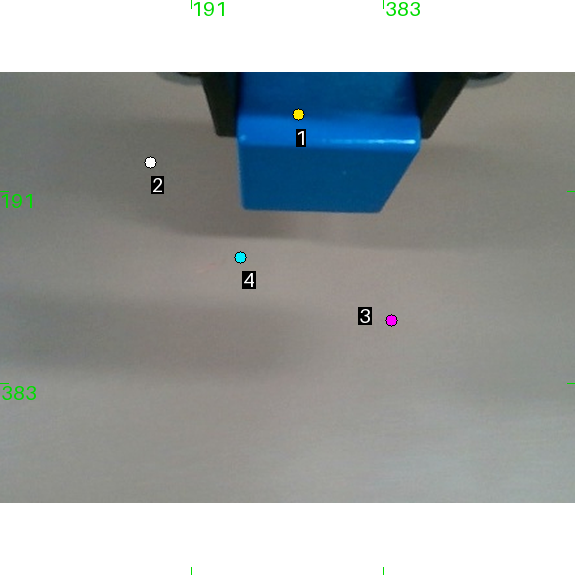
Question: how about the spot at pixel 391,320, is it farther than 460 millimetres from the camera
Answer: no

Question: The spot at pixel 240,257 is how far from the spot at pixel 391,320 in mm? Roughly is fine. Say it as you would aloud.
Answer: seventy-four millimetres

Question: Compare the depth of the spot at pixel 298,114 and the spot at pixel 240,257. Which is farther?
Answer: the spot at pixel 240,257

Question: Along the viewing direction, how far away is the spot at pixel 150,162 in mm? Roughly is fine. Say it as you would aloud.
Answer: two hundred thirty-nine millimetres

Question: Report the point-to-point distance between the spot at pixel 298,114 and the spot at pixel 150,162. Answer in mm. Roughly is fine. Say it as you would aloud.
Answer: one hundred twenty-five millimetres

